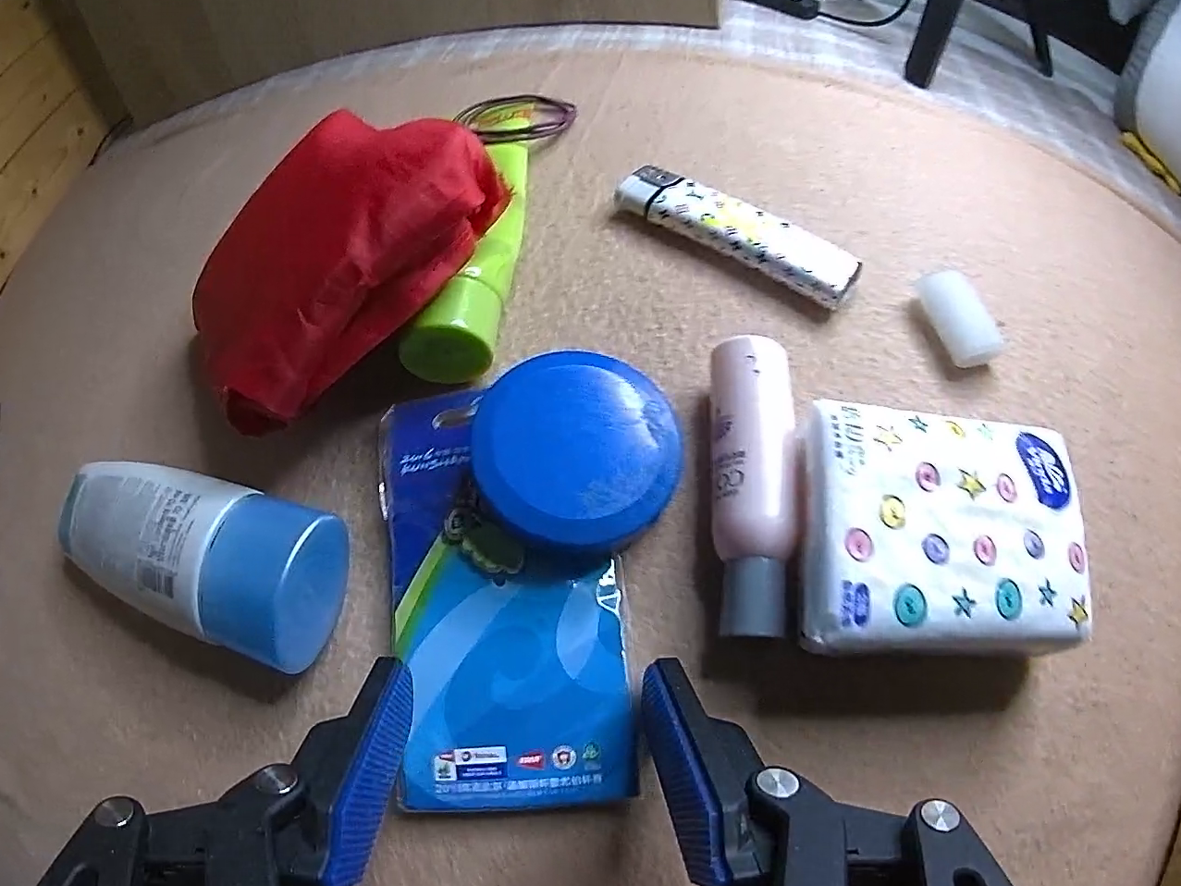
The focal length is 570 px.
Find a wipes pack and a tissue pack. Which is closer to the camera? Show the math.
Wipes pack: pixel (509, 635), depth ≈ 12.9 cm
Tissue pack: pixel (945, 535), depth ≈ 9.3 cm
Compare the depths: 9.3 < 12.9
Closer: tissue pack
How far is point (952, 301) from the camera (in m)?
0.124
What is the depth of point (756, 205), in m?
0.163
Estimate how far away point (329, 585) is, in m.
0.141
